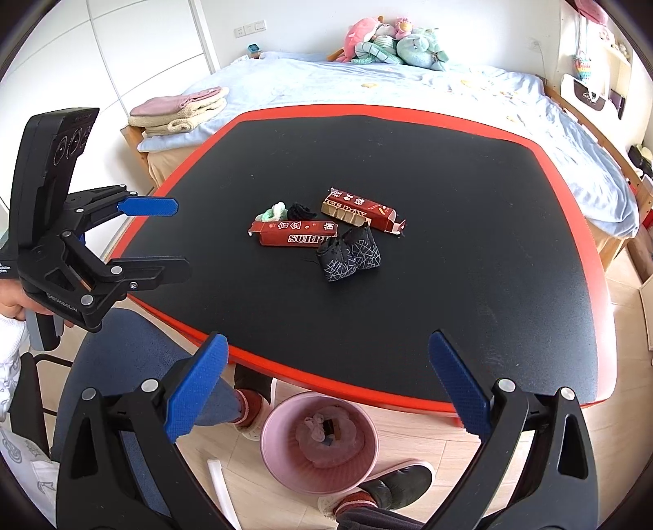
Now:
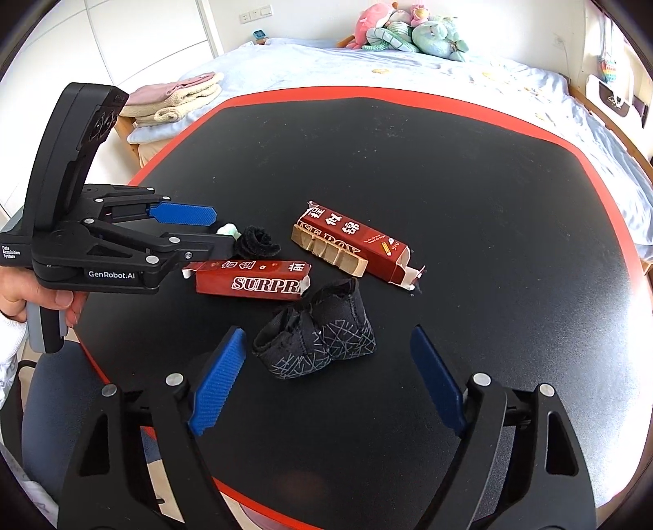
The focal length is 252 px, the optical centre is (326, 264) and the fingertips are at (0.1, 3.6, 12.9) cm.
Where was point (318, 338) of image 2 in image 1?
[349, 252]
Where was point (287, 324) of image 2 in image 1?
[333, 244]
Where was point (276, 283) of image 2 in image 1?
[317, 238]
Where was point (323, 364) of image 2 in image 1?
[353, 269]
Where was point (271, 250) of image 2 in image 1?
[312, 216]
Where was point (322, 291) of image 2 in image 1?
[348, 230]
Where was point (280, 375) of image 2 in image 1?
[329, 273]
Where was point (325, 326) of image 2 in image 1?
[353, 244]
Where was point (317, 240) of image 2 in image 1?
[339, 209]
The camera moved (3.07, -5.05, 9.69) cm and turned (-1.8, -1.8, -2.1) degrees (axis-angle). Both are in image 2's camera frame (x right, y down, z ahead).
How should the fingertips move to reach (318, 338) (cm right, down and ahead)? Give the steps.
Same point in image 1: (349, 252)
Lens distortion: small
Corrected for the turn = (349, 252) rotated by (1.8, 1.8, 2.1) degrees = (358, 245)
Shift in y = 245 - 338 = -93 px
Pixels from centre = 245 - 264 = -19 px
Depth = (focal length · move down - pixels from centre · move ahead) / shift = (252 · (-5.05) - (-19) · 9.69) / (-93) = (-1272.6 - (-184.11)) / (-93) = -1088.49 / (-93) = 11.7 cm
Right of the camera ≈ -0.3 cm
Down from the camera ≈ 3.6 cm
Offset = (right, down, depth) - fingertips = (-0.3, 3.6, 11.7) - (0.1, 3.6, 12.9) = (-0.4, 0.0, -1.2) cm
If I closed now, would that point be between the fingertips? yes
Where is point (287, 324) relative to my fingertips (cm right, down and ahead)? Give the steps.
Same point in image 1: (333, 244)
Lens distortion: small
Corrected for the turn = (333, 244) rotated by (1.8, 1.8, 2.1) degrees = (342, 236)
Shift in y = 236 - 324 = -88 px
Pixels from centre = 236 - 264 = -28 px
Depth = (focal length · move down - pixels from centre · move ahead) / shift = (252 · (-5.05) - (-28) · 9.69) / (-88) = (-1272.6 - (-271.32)) / (-88) = -1001.28 / (-88) = 11.4 cm
Right of the camera = (x - centre x) · depth / focal length = (287 - 326) · 11.4 / 252 = -1.8 cm
Down from the camera = (y - centre y) · depth / focal length = (324 - 264) · 11.4 / 252 = 2.7 cm
Offset = (right, down, depth) - fingertips = (-1.8, 2.7, 11.4) - (0.1, 3.6, 12.9) = (-1.9, -0.9, -1.5) cm
If I closed now, would that point be between the fingertips? maybe
